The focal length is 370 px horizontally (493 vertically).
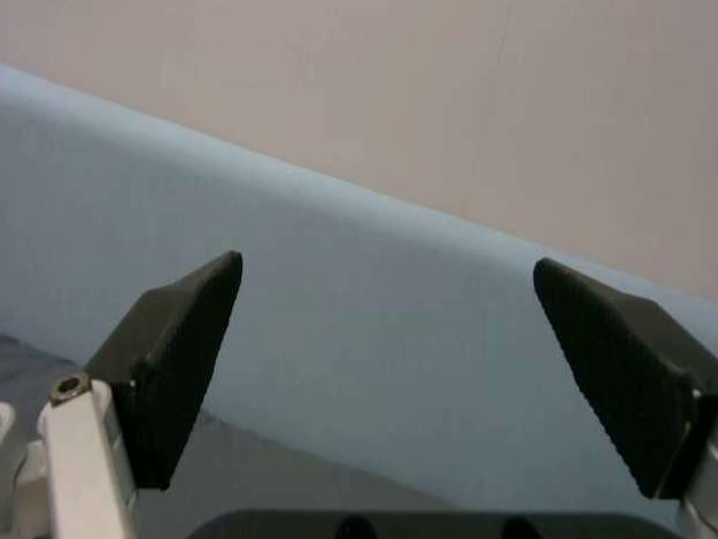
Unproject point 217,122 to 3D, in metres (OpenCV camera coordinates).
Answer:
(-0.275, -0.214, 0.720)

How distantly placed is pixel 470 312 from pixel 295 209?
0.312 m

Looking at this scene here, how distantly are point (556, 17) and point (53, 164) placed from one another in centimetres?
88.7

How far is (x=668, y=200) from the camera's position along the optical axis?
666mm

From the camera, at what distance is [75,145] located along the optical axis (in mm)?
633

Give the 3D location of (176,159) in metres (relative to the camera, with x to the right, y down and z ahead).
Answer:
(-0.305, -0.138, 0.617)

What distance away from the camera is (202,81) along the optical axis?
0.705 metres

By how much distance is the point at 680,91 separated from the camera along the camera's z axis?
629 millimetres

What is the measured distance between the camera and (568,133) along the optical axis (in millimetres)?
666

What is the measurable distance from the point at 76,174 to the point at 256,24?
14.68 inches

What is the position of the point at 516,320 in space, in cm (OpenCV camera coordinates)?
(25.5, 6.1, 60.4)

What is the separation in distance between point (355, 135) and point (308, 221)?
6.91 inches

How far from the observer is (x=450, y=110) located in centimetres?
68.0

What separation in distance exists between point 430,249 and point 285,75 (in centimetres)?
36.3

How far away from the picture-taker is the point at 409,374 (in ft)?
2.100

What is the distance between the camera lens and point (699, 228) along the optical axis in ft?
2.193

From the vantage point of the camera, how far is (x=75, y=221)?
66.1 centimetres

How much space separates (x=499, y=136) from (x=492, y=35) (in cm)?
13.0
